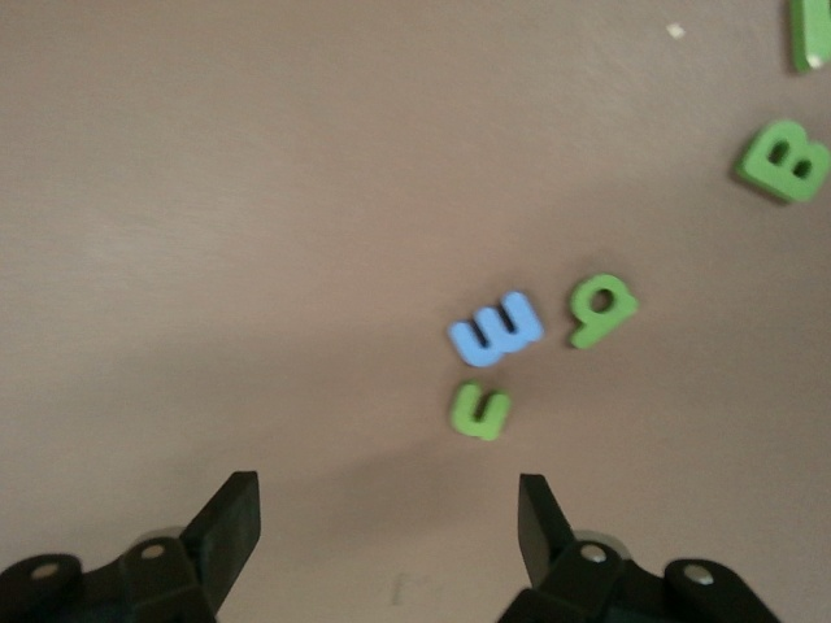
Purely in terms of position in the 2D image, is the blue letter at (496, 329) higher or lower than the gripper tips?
higher
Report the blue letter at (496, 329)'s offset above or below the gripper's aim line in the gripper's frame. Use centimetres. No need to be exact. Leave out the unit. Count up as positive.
5
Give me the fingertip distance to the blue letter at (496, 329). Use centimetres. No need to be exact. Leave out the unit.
9
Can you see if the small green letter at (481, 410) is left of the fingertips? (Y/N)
N
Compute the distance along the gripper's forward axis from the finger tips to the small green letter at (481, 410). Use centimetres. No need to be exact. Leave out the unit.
8
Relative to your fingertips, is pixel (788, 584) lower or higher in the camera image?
lower
